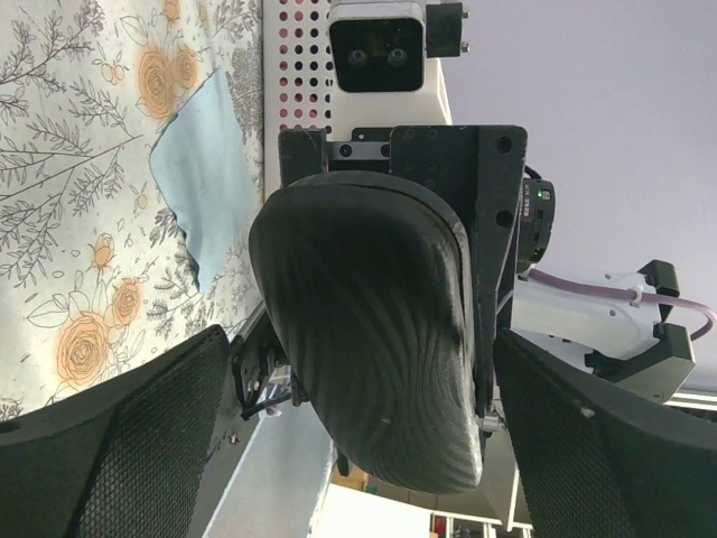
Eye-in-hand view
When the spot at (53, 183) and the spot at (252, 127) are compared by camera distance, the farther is the spot at (252, 127).
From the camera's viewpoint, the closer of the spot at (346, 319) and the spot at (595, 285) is the spot at (346, 319).
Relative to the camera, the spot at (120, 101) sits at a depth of 280 millimeters.
